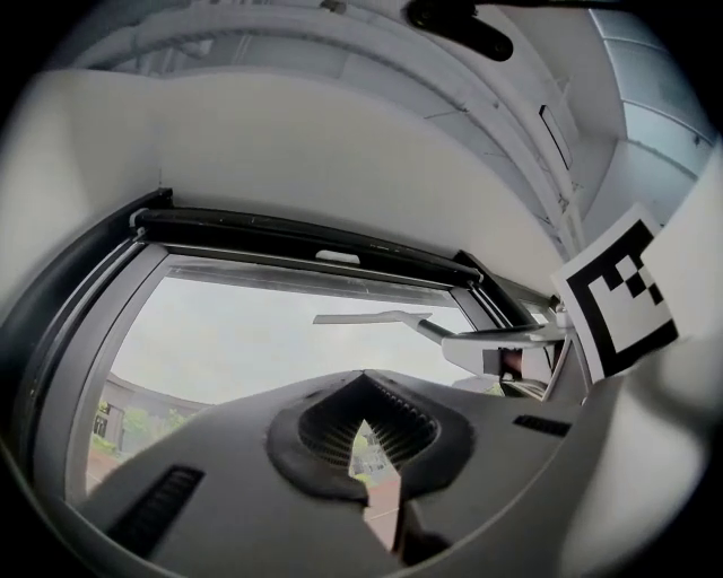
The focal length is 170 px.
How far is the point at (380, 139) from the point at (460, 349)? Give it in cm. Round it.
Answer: 39
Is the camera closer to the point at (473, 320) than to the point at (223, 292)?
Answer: No.
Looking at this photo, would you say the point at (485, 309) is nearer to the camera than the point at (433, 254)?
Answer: Yes.
